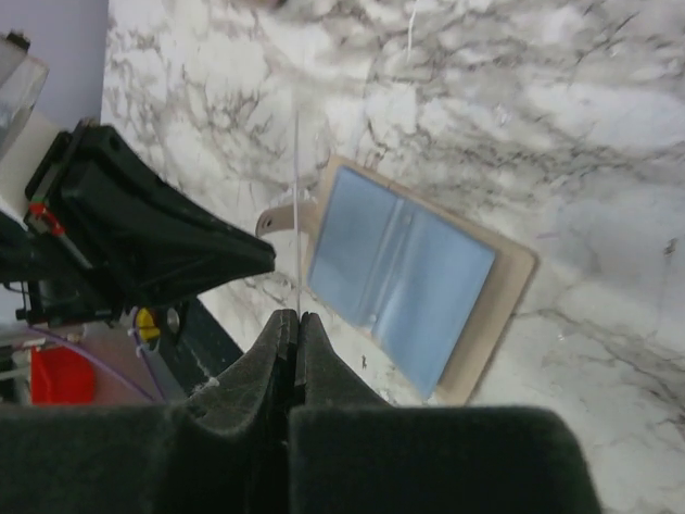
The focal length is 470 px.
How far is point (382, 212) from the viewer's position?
29.6 centimetres

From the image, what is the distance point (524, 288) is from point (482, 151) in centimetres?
7.5

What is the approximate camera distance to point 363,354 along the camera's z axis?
0.334 metres

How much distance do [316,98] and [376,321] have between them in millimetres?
166

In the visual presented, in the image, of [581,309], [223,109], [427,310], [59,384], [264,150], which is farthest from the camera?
[59,384]

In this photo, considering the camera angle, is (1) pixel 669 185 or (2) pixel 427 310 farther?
(2) pixel 427 310

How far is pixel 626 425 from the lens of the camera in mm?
217

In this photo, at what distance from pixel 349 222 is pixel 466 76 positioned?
114 mm

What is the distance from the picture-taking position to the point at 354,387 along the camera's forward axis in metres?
0.085

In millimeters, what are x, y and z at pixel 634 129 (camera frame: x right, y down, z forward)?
(123, -54, 205)

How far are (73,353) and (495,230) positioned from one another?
2.799 feet

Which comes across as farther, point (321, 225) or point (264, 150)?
point (264, 150)

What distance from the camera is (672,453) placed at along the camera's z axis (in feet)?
0.675

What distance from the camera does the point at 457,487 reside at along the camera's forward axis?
0.100ft

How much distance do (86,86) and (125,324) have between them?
0.362m

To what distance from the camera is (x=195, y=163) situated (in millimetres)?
482

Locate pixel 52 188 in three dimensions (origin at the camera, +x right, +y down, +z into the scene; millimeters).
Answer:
(-135, -32, 211)

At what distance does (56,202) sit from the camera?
213 mm

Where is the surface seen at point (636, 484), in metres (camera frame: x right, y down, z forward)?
(0.132, 0.102, 0.217)

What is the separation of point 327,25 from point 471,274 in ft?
0.661

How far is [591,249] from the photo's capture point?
0.726 feet

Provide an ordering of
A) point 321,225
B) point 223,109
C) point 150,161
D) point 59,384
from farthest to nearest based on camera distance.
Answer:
point 59,384
point 150,161
point 223,109
point 321,225
